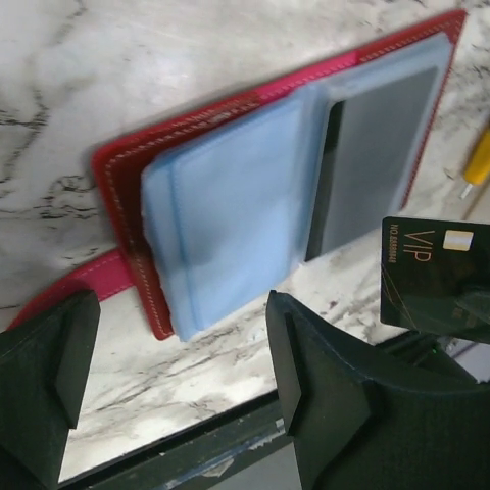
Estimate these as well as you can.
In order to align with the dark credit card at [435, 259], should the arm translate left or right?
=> Right, as far as I can tell.
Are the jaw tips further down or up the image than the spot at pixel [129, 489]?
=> The jaw tips are further up in the image.
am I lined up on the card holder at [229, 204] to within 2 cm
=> No.
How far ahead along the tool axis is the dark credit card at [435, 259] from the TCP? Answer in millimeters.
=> Estimated 24 mm.
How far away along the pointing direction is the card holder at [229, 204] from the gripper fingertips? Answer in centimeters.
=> 2.4 cm more.
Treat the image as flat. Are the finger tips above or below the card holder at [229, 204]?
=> In the image, the finger tips are below the card holder at [229, 204].
